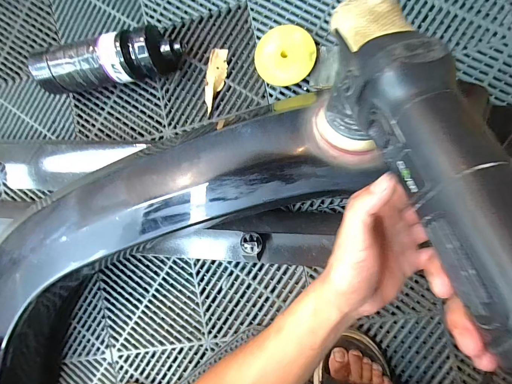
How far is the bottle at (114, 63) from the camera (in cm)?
48.4
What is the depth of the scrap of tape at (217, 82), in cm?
49.0
